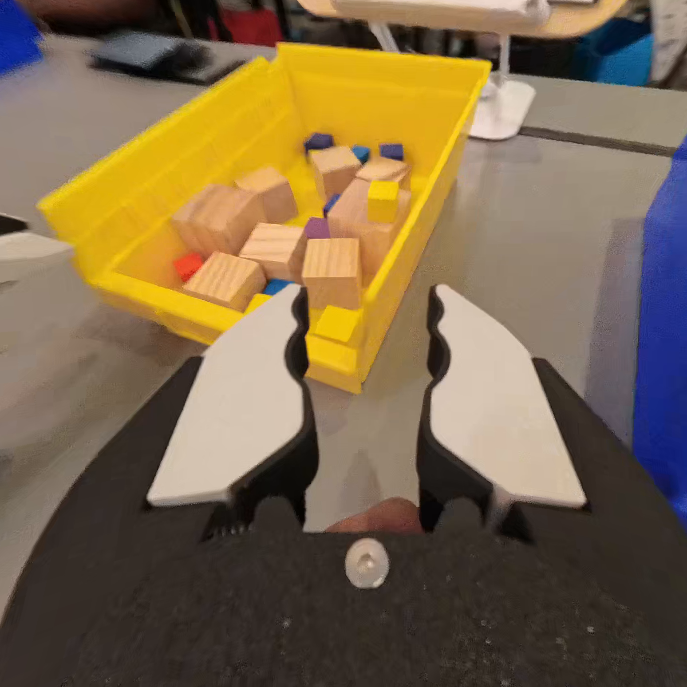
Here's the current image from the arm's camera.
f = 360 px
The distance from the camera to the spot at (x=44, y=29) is 92.8 cm.
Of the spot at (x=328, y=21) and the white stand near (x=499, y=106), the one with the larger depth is the spot at (x=328, y=21).
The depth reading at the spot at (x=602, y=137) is 37.6 cm.
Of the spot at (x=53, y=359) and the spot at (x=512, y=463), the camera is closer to the spot at (x=512, y=463).
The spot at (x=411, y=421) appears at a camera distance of 22.7 cm.
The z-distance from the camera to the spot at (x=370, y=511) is 20.3 cm.
